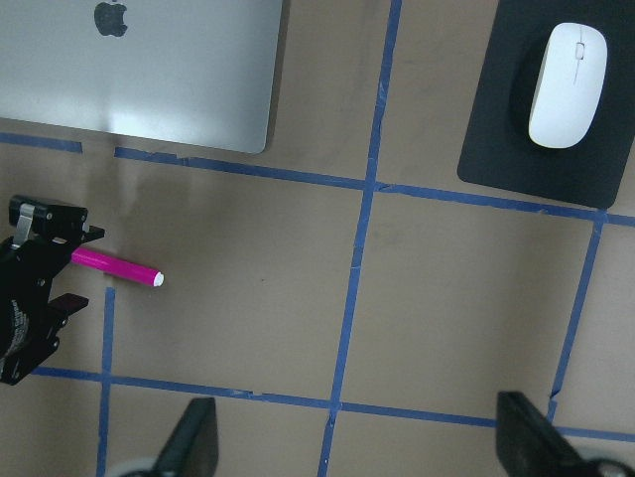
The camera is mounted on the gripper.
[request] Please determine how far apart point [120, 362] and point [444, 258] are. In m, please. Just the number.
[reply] 0.357
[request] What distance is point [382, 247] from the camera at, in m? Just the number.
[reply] 0.471
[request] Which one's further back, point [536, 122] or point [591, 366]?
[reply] point [591, 366]
